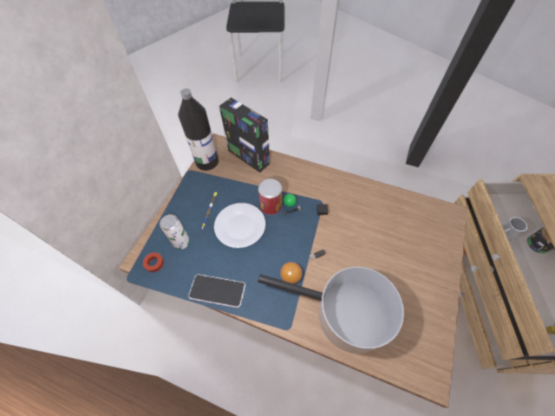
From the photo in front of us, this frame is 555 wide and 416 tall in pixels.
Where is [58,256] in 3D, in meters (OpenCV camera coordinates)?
(-1.307, 0.287, 1.860)

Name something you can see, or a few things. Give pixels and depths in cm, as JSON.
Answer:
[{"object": "can", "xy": [270, 196], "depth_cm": 95.4}, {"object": "phone", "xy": [217, 290], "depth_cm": 90.4}, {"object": "bottle", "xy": [198, 132], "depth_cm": 99.2}, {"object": "pot", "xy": [354, 308], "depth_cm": 87.7}]

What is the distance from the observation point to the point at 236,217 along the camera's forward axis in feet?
3.410

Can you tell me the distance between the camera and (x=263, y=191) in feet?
3.159

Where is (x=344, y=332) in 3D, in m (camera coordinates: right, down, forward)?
(0.182, 0.337, 0.843)

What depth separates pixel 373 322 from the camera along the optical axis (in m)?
0.855

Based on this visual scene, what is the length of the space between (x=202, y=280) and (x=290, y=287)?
0.948 feet

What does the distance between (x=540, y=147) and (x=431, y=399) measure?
232.7 cm

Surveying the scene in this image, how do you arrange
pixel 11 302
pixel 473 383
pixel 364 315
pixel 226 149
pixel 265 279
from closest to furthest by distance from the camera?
pixel 265 279
pixel 364 315
pixel 226 149
pixel 473 383
pixel 11 302

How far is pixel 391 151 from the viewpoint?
89.09 inches

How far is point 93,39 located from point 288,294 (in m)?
0.975

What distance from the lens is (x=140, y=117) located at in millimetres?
1251

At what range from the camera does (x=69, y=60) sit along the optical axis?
909mm

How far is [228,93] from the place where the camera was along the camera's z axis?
2.632m

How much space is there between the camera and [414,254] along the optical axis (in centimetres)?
96.5

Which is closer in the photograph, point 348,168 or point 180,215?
point 180,215

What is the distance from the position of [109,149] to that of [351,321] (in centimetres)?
102.6

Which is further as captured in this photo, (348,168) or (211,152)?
(348,168)
